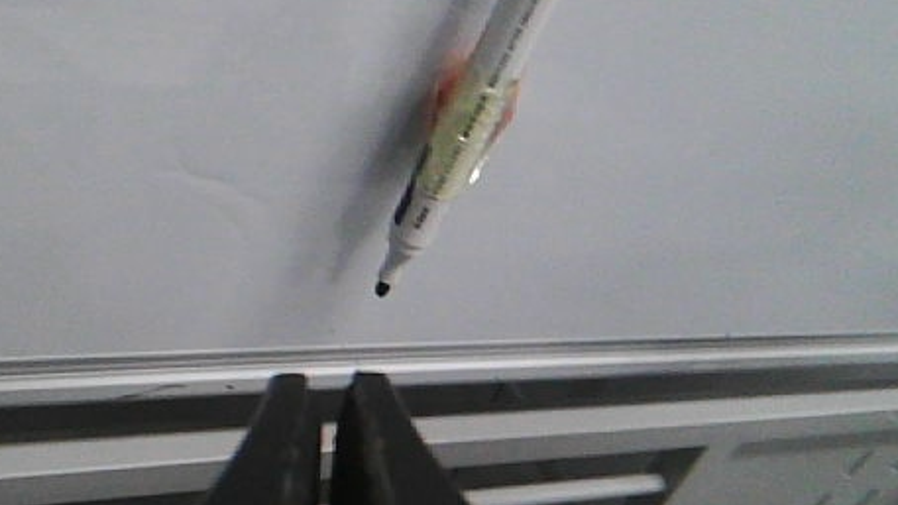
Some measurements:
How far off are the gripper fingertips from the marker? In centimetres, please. 16.6
